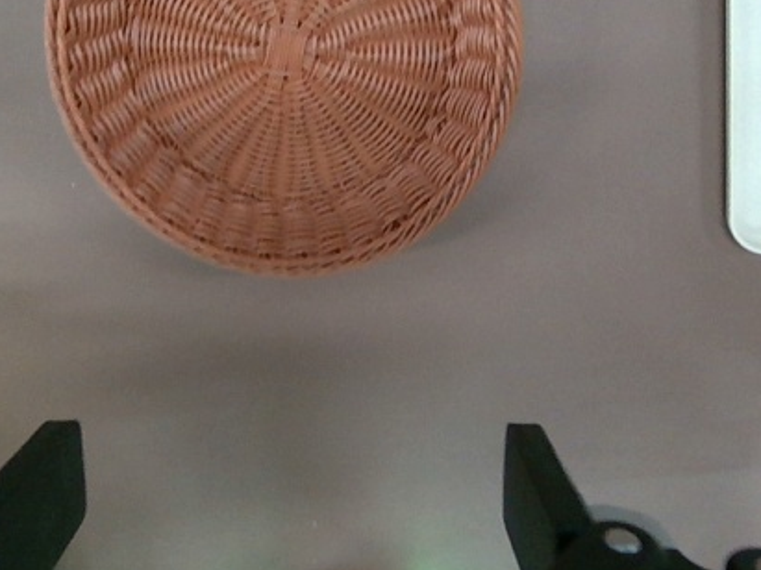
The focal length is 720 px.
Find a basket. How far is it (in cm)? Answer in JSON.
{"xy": [284, 10], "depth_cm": 46.6}
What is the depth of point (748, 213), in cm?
52.7
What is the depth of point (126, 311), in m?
0.56
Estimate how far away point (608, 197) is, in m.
0.53
